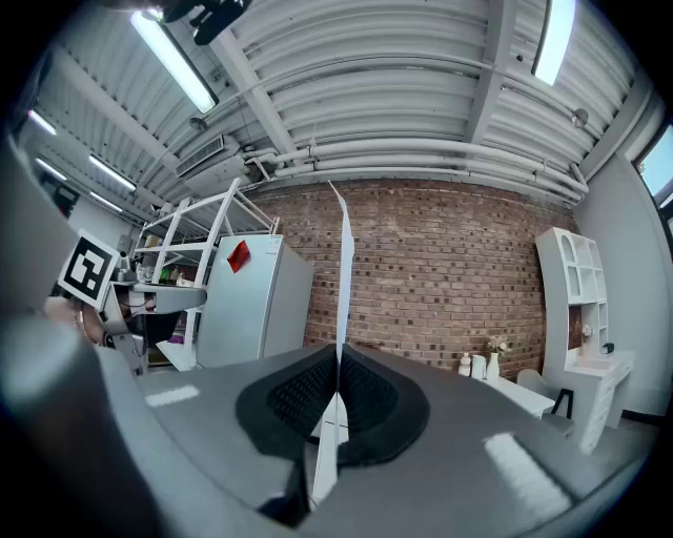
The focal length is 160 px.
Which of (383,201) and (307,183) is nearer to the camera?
(383,201)

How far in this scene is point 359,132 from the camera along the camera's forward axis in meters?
1.35

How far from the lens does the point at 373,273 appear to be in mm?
1238

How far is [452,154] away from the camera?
3.516 ft

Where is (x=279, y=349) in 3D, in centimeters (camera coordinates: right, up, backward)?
(-34.2, -47.8, -82.2)

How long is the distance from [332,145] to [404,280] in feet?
4.26

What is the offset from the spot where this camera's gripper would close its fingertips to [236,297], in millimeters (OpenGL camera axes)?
(-540, -115, -647)

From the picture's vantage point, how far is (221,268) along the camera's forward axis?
840 millimetres

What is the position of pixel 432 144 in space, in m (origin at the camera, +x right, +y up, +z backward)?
(0.757, 0.983, -0.976)

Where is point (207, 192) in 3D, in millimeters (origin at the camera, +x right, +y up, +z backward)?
(-2119, 1197, -2002)

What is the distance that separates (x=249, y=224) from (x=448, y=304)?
1.90 m

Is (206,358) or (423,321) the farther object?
(423,321)

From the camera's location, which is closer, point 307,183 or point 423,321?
point 423,321

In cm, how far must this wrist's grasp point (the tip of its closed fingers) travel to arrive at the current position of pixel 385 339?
113.6

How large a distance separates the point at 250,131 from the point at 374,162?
1.51 metres

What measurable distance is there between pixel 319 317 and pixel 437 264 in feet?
3.41

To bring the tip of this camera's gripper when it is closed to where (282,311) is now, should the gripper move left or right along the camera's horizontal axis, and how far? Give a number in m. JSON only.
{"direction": "left", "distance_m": 0.312}

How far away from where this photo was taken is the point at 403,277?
117.0 centimetres

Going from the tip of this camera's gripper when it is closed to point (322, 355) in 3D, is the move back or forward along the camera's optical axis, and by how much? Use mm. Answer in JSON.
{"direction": "back", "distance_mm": 18}

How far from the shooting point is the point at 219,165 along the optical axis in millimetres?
1507

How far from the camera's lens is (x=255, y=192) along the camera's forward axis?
1.97m

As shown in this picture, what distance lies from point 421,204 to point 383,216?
382 millimetres

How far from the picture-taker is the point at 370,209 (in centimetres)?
141.7

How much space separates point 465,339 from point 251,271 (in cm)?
148.2

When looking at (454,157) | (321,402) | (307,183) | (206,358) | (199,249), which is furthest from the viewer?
(307,183)

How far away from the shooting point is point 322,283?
4.341 ft

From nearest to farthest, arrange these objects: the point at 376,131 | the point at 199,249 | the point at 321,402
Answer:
the point at 321,402 < the point at 199,249 < the point at 376,131
